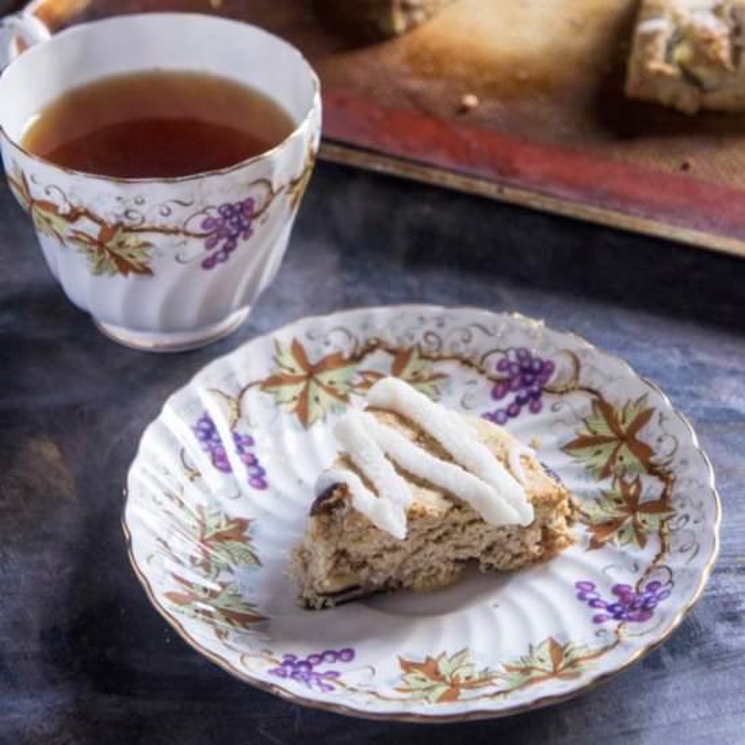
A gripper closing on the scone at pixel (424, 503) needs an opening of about 6.3 centimeters.
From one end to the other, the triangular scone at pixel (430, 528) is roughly 7.1 centimeters.
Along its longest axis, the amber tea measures 7.8 centimeters.
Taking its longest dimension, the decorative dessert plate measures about 15.3 centimeters.
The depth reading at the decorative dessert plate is 47.2 centimeters.
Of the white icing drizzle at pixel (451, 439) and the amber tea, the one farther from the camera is the amber tea.
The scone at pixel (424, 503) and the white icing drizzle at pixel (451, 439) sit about 2.1 centimeters from each other.
